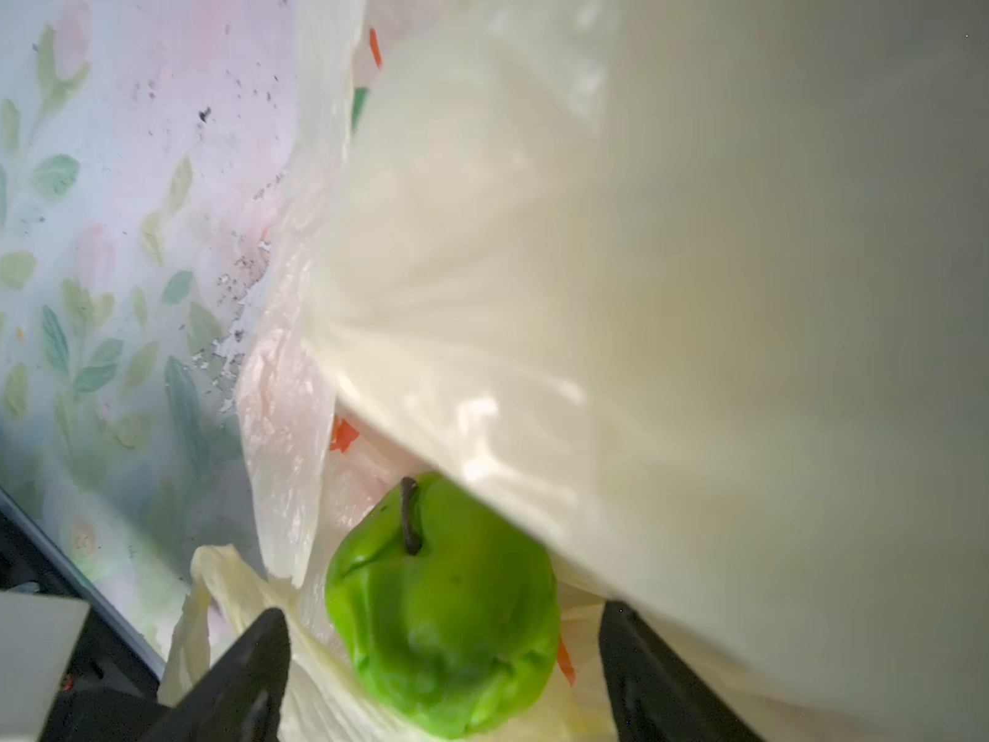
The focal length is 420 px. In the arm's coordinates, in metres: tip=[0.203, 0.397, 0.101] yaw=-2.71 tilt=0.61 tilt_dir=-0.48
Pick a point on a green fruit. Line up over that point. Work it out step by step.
Green fruit: pixel (435, 632)
Where the gripper would land: (450, 604)
Error right in the picture: about -0.003 m
Error up in the picture: about -0.006 m
Picture right, in the arm's axes = (cos(yaw), sin(yaw)) = (cos(-2.71), sin(-2.71)) = (-0.908, -0.418)
Picture up, in the arm's axes = (-sin(yaw), cos(yaw)) = (0.418, -0.908)
Move = error right * picture right + error up * picture up = -0.003 * (-0.908, -0.418) + (-0.006) * (0.418, -0.908) = (0.000, 0.007) m
Goal = tip + move = (0.203, 0.397) + (0.000, 0.007) = (0.203, 0.404) m
Distance to move = sqrt(0.000^2 + 0.007^2) = 0.007 m
Lined up before moving (within 0.02 m)? 0.007 < 0.02, so yes
